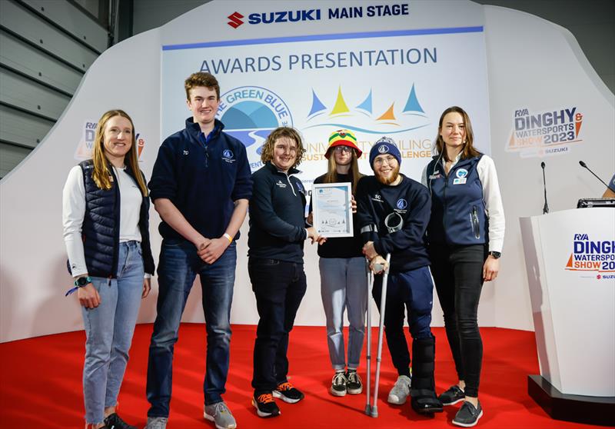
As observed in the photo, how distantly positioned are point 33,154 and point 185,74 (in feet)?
6.11

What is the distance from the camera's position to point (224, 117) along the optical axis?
17.0ft

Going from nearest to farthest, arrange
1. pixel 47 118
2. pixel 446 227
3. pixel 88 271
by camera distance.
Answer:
1. pixel 88 271
2. pixel 446 227
3. pixel 47 118

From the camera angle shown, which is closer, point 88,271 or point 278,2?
point 88,271

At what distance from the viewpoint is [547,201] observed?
461 centimetres

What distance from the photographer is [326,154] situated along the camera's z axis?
2904 mm

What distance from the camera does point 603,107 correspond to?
452 centimetres

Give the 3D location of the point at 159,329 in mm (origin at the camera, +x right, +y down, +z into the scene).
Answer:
(-692, 538, 2078)

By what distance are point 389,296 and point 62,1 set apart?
5.80m

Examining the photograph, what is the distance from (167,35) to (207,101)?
3.66m

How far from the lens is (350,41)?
5074mm

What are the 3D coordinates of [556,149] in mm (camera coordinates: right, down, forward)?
(2619, -682, 4664)

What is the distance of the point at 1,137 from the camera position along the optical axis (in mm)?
4906

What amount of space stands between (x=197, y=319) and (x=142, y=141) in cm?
218

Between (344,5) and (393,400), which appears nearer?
(393,400)

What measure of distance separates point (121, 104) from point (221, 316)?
3859 millimetres

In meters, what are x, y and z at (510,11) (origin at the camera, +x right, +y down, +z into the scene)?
(2.20, -2.20, 4.83)

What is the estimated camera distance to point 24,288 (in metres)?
4.48

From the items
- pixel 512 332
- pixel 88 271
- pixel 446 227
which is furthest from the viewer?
pixel 512 332

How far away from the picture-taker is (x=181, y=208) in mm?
2152

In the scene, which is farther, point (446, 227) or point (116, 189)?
point (446, 227)

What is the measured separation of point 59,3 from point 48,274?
3.50 m

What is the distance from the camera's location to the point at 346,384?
8.88 ft
